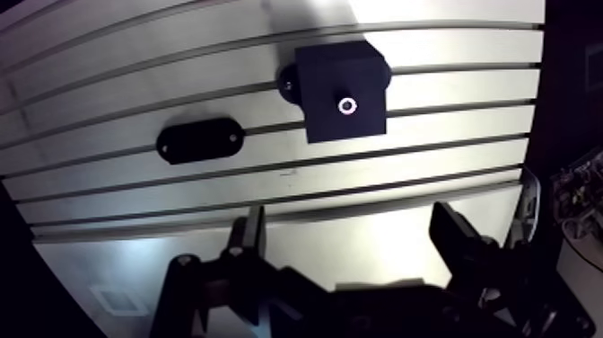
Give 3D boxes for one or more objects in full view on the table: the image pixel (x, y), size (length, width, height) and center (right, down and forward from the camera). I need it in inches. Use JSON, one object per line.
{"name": "black square block", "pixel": [342, 86], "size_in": [3.1, 3.0, 3.0], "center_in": [1.5, -3.1, 12.5]}
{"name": "black oval plate", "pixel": [218, 137], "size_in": [4.1, 1.5, 0.9], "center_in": [-4.5, -1.3, 14.6]}

